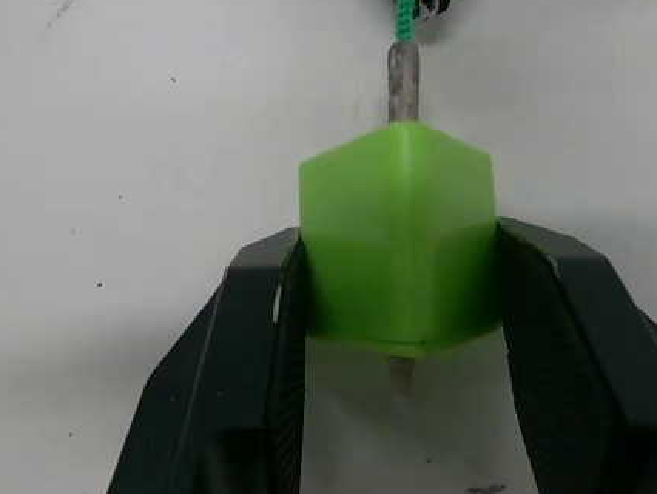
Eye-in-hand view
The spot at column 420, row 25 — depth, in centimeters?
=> 10.8 cm
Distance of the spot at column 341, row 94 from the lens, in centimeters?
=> 10.6 cm
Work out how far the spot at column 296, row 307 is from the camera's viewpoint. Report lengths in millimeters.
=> 83 mm
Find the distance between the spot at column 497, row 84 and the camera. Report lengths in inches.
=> 4.2 in
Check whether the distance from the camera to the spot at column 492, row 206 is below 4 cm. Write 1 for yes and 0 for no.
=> 0
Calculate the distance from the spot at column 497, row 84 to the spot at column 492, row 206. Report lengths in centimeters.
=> 2.6 cm
